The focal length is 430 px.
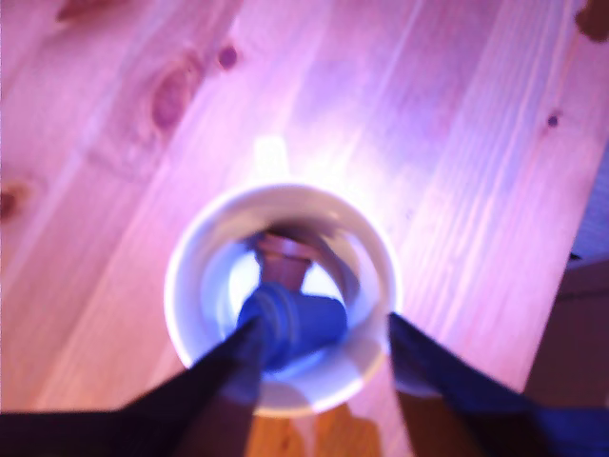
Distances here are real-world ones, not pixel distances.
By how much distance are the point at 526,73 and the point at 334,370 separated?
0.676ft

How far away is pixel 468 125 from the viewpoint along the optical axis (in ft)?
0.801

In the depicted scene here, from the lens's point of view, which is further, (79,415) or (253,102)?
(253,102)

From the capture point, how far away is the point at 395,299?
15.0cm

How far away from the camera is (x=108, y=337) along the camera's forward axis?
8.68 inches

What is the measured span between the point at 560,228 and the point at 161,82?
9.28 inches

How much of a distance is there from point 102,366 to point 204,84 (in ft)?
0.523

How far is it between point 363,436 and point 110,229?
6.66 inches

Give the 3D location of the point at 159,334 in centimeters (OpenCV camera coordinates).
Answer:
(-7.6, 5.3, 22.2)

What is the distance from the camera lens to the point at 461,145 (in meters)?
0.242

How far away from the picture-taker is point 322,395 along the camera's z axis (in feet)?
0.478

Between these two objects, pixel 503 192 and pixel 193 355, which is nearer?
pixel 193 355

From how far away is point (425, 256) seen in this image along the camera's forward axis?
233 millimetres

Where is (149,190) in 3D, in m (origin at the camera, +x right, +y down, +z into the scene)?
(-0.085, -0.022, 0.232)

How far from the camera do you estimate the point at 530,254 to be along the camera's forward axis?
0.235m

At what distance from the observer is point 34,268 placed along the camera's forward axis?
224mm

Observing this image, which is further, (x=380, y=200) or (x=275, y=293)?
(x=380, y=200)

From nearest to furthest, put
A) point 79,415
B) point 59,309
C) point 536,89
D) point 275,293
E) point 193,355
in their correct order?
point 79,415 → point 193,355 → point 275,293 → point 59,309 → point 536,89

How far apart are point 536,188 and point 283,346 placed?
0.563ft

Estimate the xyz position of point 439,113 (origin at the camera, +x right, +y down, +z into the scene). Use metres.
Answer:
(0.075, -0.067, 0.245)

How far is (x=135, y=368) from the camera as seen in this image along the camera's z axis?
0.718ft

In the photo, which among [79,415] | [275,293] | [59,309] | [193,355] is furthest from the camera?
[59,309]
